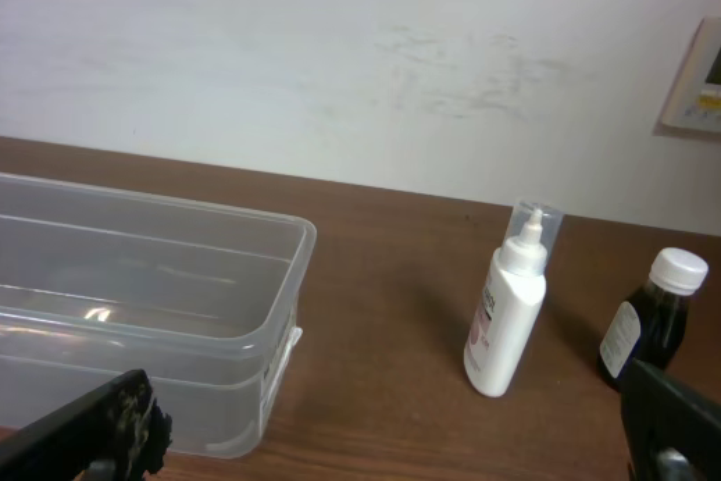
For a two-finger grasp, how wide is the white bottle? roughly 3.4 cm
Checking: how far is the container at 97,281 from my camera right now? roughly 35.2 cm
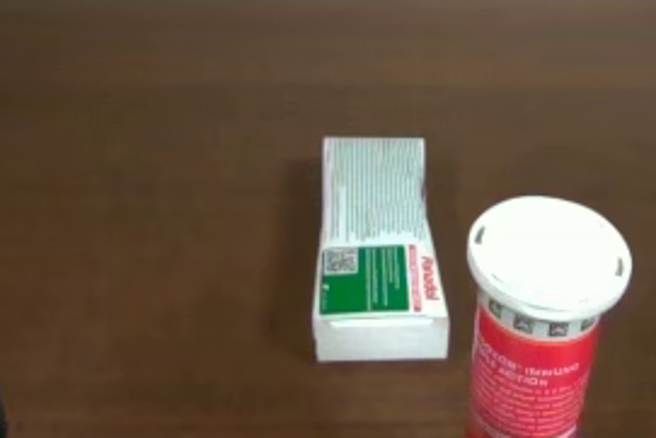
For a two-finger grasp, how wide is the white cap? roughly 3.3 cm
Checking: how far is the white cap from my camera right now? roughly 16.2 cm
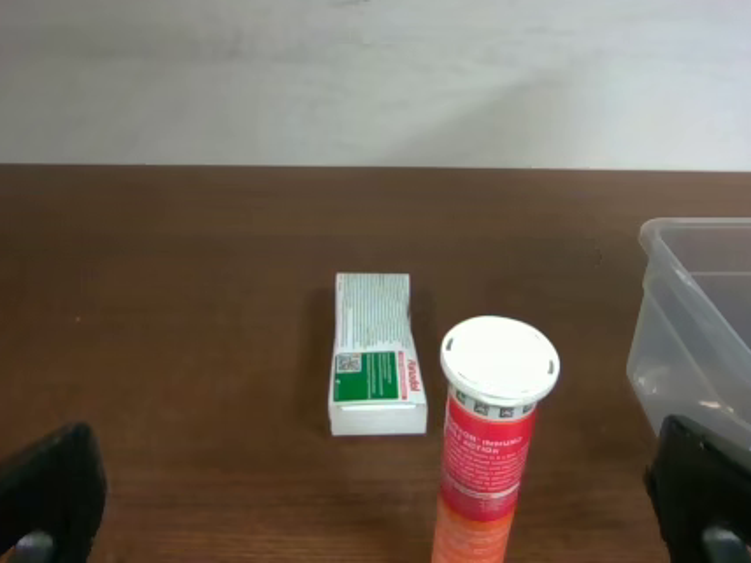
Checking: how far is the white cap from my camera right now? roughly 16.3 cm
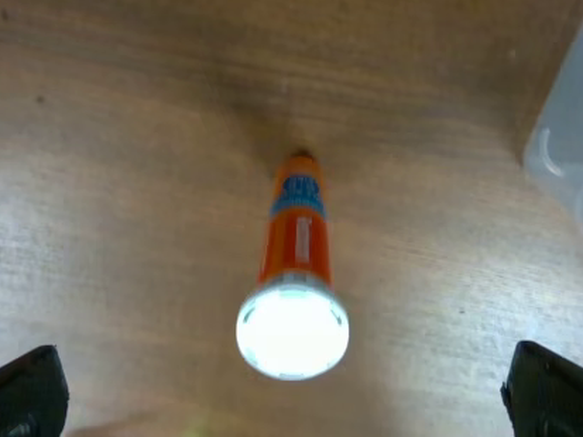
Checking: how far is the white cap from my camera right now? roughly 13.7 cm
